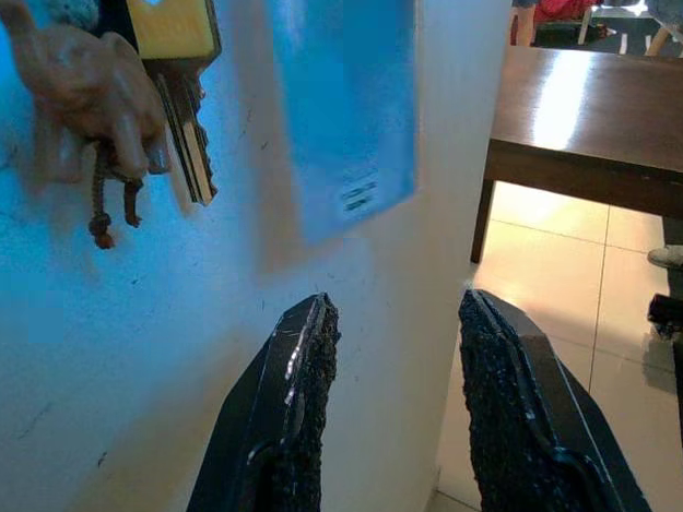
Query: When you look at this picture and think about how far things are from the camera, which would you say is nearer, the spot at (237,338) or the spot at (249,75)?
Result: That's the spot at (249,75).
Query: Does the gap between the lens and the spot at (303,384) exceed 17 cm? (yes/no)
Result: no
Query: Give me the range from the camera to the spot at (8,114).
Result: 7 cm or so.
